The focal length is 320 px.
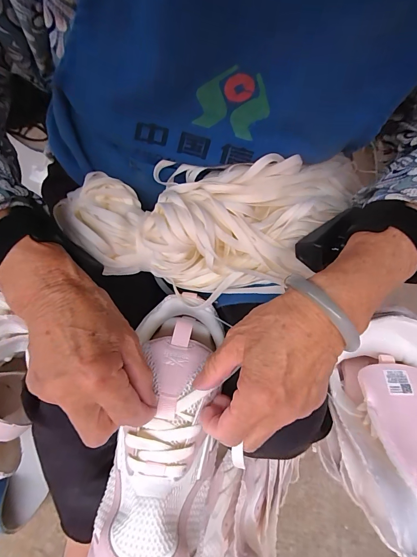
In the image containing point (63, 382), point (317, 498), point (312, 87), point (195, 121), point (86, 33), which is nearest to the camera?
point (63, 382)

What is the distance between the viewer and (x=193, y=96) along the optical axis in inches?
10.81

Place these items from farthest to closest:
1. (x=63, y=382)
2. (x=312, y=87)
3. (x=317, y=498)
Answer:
1. (x=317, y=498)
2. (x=312, y=87)
3. (x=63, y=382)

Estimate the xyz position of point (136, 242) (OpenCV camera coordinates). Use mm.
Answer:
(-68, -34, 306)

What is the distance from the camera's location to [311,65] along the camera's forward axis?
9.36 inches

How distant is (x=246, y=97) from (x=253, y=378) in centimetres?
22.9

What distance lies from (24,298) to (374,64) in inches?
11.36

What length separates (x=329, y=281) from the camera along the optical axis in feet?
0.698

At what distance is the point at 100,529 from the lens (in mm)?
252

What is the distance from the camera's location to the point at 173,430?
25.6cm

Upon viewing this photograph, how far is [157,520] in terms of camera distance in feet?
0.765

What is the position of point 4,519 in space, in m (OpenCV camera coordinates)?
(-0.345, 0.408, 0.547)

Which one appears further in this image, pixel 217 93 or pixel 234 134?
pixel 234 134

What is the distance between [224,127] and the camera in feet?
0.987

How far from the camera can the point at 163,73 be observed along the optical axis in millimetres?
251

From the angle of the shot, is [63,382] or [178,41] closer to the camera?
[63,382]

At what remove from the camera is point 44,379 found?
210mm

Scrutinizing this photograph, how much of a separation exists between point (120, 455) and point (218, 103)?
312 millimetres

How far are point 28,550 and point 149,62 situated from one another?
811 mm

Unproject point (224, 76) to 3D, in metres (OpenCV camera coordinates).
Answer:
(0.013, -0.162, 0.260)

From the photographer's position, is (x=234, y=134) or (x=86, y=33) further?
(x=234, y=134)

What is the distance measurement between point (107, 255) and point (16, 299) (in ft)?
0.300

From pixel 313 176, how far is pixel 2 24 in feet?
0.923
